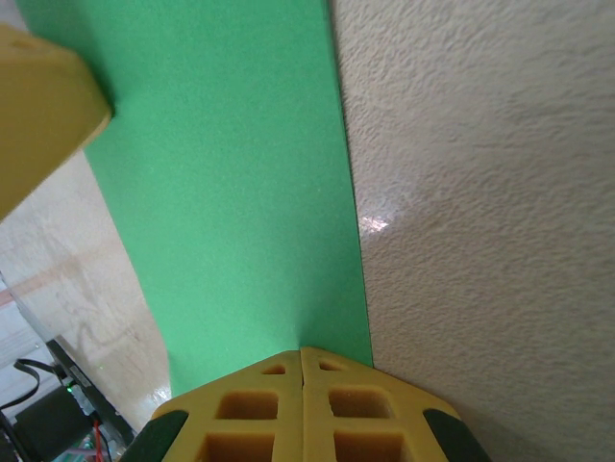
Work out how far the point at (146,98) is from the point at (394,106). Give it in m. Just the number.
0.064
Looking at this photo, what's the depth of the point at (22,45) in m? Just the number.
0.085
The point at (134,143) is how far from the camera in m? Just the number.
0.102
How far back from the lens is the point at (268,128) in m? Just the number.
0.066
